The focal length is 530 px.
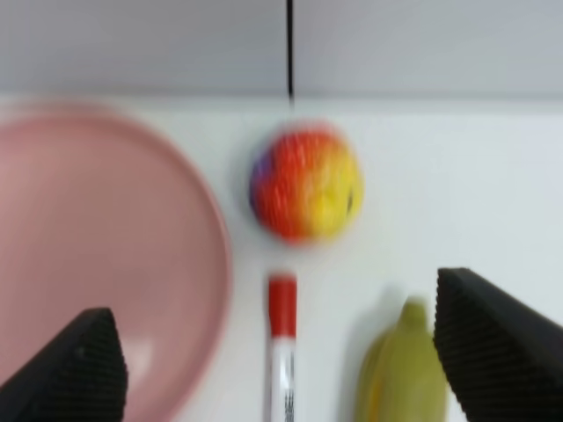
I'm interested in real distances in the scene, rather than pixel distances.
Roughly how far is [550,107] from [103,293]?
11.96 inches

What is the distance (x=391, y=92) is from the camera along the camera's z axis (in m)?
0.350

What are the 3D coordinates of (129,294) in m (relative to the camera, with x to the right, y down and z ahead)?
(-0.090, 0.048, 0.321)

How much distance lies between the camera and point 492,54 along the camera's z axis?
0.319 metres

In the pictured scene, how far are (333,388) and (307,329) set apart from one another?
0.035 m

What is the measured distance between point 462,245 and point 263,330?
128 millimetres

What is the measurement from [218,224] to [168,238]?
0.110 ft

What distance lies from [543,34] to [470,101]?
0.060m

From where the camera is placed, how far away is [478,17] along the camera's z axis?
283mm

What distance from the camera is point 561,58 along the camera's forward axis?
1.045 feet

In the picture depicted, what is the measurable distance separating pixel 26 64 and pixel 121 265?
139 mm

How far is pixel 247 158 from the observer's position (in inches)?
13.66

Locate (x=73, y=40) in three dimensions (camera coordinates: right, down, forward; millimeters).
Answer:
(-119, -101, 310)

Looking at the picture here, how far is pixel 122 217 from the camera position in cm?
33.7

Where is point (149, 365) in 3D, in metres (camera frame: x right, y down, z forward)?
(-0.074, 0.086, 0.303)

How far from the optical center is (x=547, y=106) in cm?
34.4

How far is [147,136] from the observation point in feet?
1.103

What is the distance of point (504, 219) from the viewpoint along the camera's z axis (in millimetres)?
319
